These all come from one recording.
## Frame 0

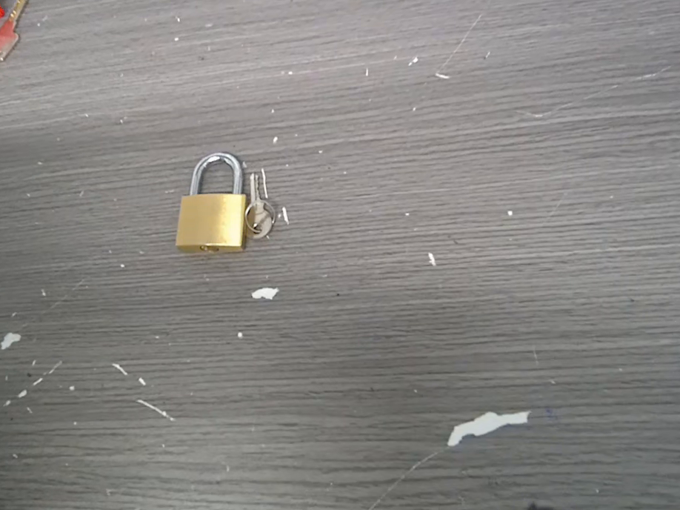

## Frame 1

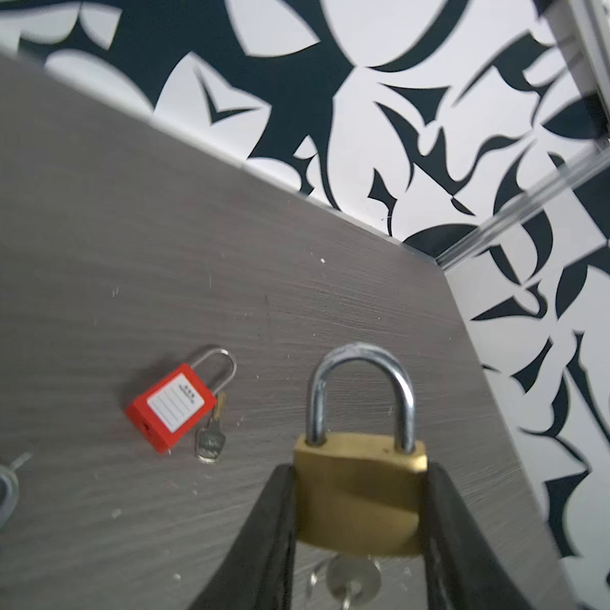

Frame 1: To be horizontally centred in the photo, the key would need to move right.
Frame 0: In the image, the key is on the left.
